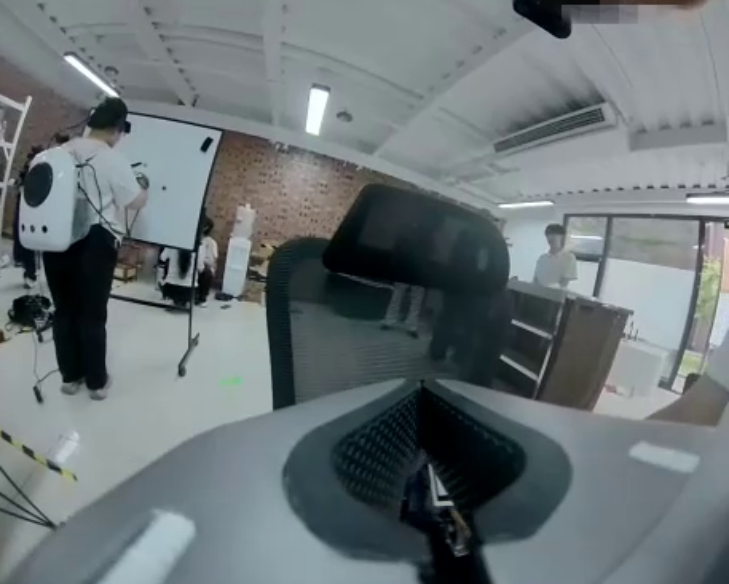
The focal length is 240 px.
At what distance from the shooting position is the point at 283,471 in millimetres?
56

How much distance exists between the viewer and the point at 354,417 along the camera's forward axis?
8.0 cm

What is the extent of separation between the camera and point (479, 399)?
3.29 inches

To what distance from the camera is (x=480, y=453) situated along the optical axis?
7.0 cm

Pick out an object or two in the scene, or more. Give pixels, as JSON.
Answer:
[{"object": "chair", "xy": [397, 288]}]

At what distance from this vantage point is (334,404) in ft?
0.293

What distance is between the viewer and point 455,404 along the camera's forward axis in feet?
0.271

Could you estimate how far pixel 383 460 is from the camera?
8.3 cm

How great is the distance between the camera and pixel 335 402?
9.0 cm

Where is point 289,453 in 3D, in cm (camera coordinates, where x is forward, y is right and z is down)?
(6.3, -2.2, 4.6)
